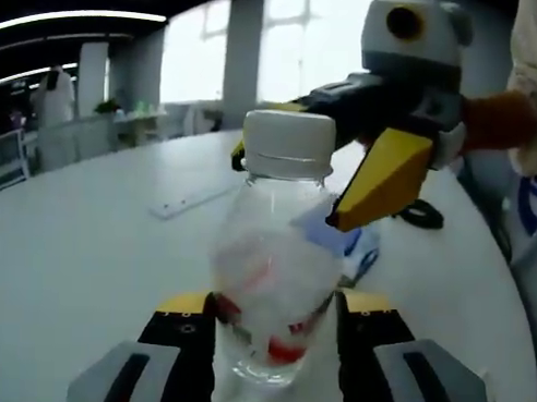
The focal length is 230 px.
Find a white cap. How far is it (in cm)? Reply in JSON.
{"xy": [288, 144], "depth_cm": 6.9}
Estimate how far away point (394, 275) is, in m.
0.25
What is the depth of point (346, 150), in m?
0.95
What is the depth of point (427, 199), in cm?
49.5
